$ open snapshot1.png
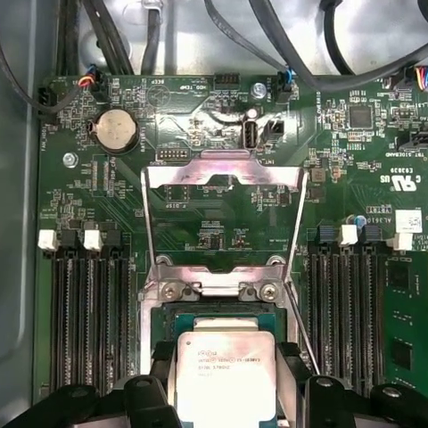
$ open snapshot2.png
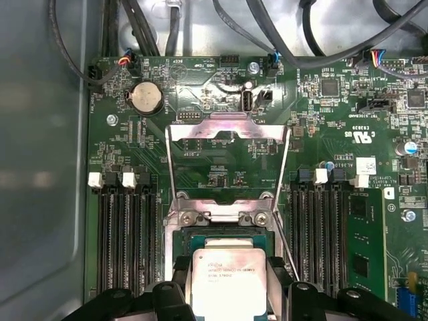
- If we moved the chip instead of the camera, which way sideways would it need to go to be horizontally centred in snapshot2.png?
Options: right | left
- left
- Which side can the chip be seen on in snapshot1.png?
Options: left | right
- right
